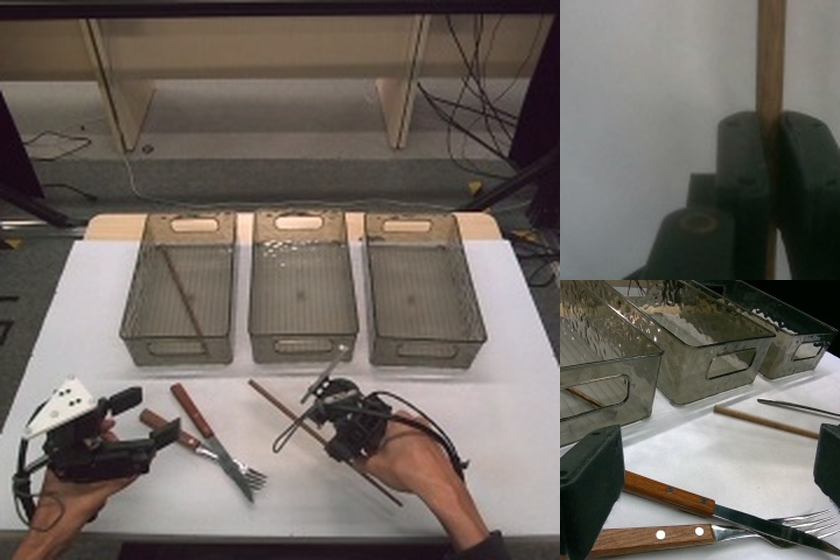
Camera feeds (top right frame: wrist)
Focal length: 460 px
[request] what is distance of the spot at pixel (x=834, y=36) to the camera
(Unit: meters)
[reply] 0.12
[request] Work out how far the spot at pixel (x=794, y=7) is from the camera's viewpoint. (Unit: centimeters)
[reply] 12
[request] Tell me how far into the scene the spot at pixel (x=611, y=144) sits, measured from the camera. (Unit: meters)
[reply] 0.13
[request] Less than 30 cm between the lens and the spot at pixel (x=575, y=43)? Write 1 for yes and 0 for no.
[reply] 1
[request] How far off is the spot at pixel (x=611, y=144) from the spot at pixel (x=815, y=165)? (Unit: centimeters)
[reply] 7
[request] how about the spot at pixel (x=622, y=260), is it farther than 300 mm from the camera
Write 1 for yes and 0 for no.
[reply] 0
